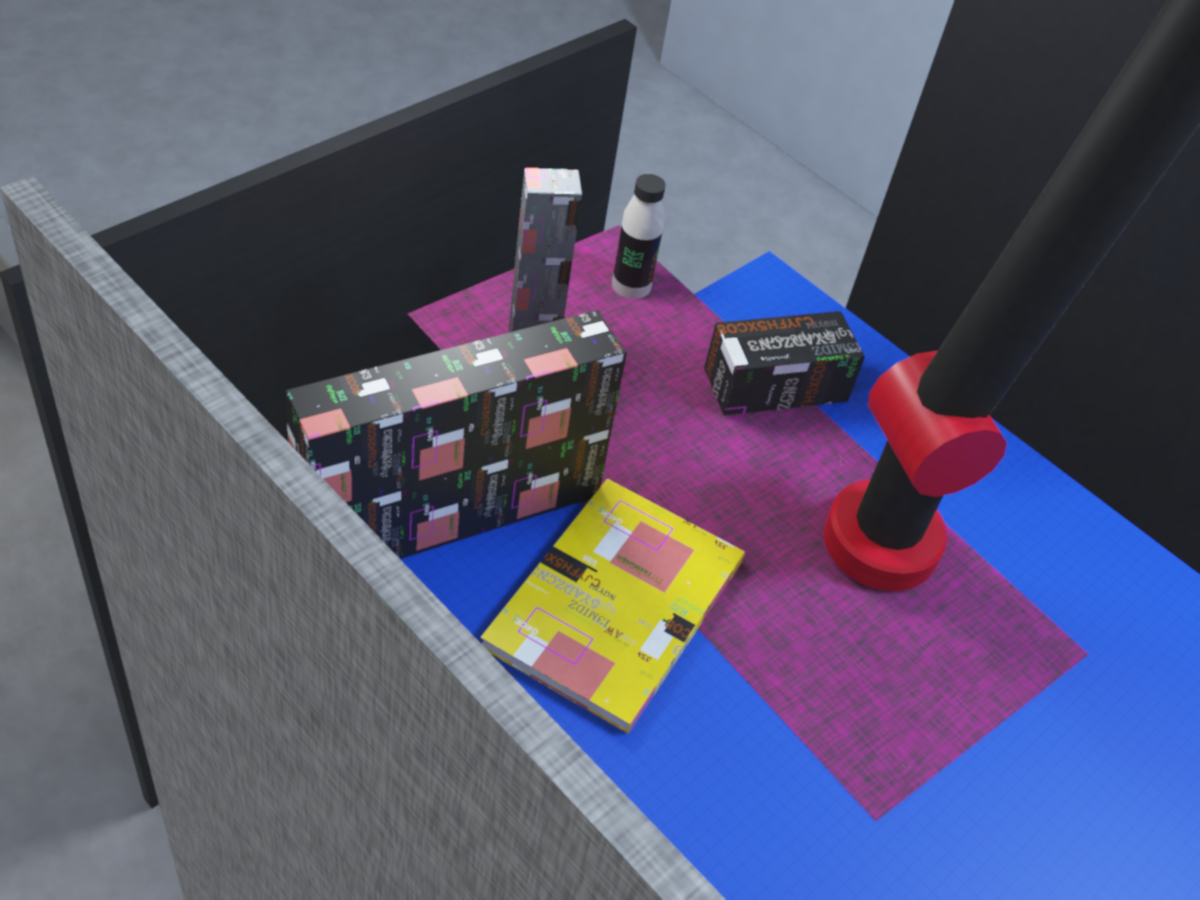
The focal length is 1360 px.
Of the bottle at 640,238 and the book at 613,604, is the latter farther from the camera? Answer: No.
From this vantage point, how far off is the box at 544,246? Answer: 4.1 ft.
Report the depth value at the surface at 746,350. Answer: 4.3 ft.
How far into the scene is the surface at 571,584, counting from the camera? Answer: 3.8 ft.
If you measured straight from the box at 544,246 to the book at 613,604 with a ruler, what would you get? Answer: 1.1 ft.
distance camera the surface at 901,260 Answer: 5.6 ft.
